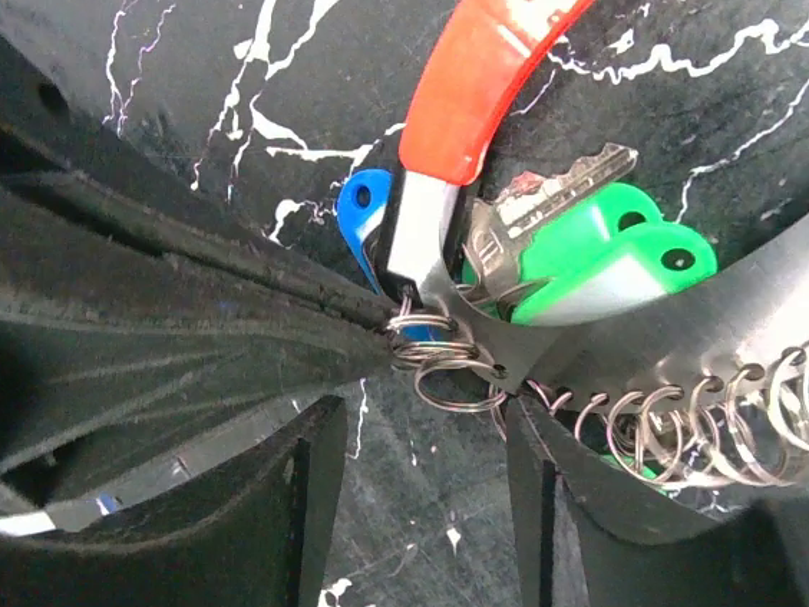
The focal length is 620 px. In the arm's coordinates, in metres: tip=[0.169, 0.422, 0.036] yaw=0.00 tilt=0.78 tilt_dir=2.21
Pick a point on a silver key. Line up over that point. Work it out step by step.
Silver key: pixel (537, 197)
Going straight down, the gripper lands at: (459, 387)
Offset right in the image ≈ 0.021 m
Offset up in the image ≈ 0.049 m
Image right, in the arm's axes = (cos(yaw), sin(yaw)) = (cos(0.00), sin(0.00)) = (1.000, 0.000)
Image up, in the arm's axes = (-sin(yaw), cos(yaw)) = (0.000, 1.000)
Move = offset right × image right + offset up × image up = 0.021 × (1.000, 0.000) + 0.049 × (0.000, 1.000) = (0.021, 0.049) m
Goal = tip + move = (0.169, 0.422) + (0.021, 0.049) = (0.190, 0.471) m
Length of the move = √(0.021² + 0.049²) = 0.053 m
Lined up before moving (within 0.02 m)? 0.053 ≥ 0.02, so no
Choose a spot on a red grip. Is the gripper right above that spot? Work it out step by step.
Red grip: pixel (507, 25)
Going straight down, the gripper lands at: (459, 387)
Offset right in the image ≈ 0.023 m
Offset up in the image ≈ 0.081 m
Image right, in the arm's axes = (cos(yaw), sin(yaw)) = (cos(0.00), sin(0.00)) = (1.000, 0.000)
Image up, in the arm's axes = (-sin(yaw), cos(yaw)) = (0.000, 1.000)
Move = offset right × image right + offset up × image up = 0.023 × (1.000, 0.000) + 0.081 × (0.000, 1.000) = (0.023, 0.081) m
Goal = tip + move = (0.169, 0.422) + (0.023, 0.081) = (0.192, 0.503) m
Length of the move = √(0.023² + 0.081²) = 0.084 m
Lined up (within 0.02 m)? 0.084 ≥ 0.02, so no
